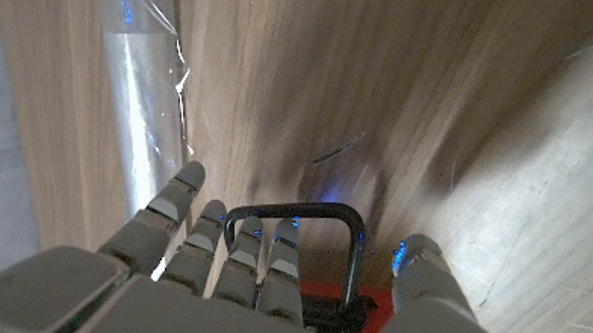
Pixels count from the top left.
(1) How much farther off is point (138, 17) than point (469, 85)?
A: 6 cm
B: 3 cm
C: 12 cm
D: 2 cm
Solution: A: 6 cm
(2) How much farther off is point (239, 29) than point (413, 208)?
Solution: 3 cm.
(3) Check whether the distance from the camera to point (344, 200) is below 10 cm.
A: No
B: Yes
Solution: A: No
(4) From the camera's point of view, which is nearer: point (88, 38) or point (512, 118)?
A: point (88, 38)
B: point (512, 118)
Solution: B: point (512, 118)
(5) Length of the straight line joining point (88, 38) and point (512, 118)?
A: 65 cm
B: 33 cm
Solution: B: 33 cm
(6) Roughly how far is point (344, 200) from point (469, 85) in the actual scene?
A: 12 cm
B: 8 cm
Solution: B: 8 cm
